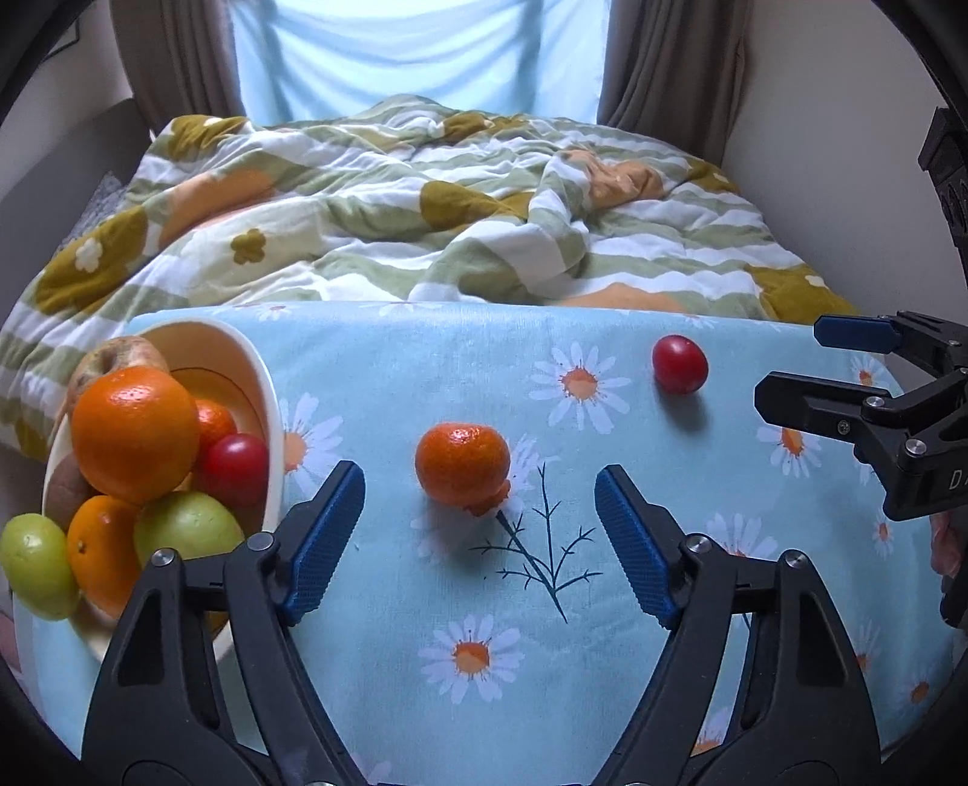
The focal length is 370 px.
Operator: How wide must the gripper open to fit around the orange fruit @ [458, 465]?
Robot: about 0.036 metres
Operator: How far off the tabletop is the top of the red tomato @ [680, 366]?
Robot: about 0.024 metres
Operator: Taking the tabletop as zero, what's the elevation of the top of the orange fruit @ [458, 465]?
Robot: about 0.033 metres
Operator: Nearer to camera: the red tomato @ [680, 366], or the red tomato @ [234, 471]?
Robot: the red tomato @ [234, 471]
